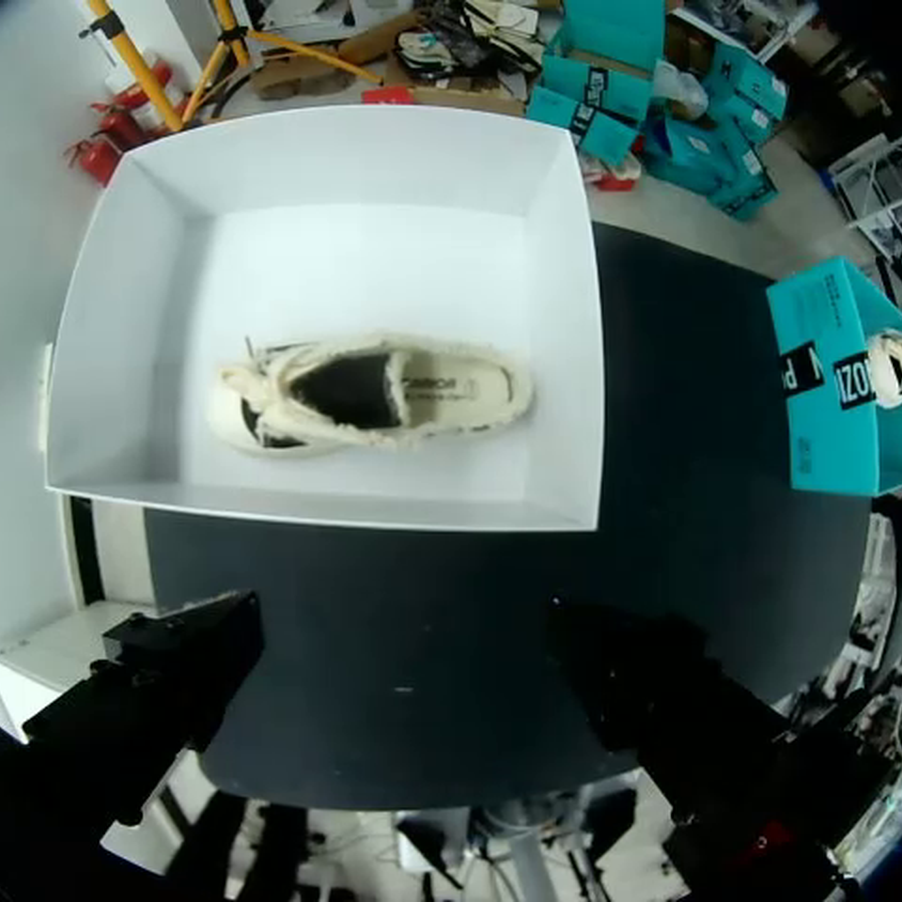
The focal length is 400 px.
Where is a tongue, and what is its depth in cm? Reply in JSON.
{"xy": [356, 393], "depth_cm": 27.9}
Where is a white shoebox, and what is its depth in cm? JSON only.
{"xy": [339, 220], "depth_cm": 33.8}
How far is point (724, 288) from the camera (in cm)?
34.6
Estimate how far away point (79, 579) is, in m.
1.005
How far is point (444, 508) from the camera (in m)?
0.292
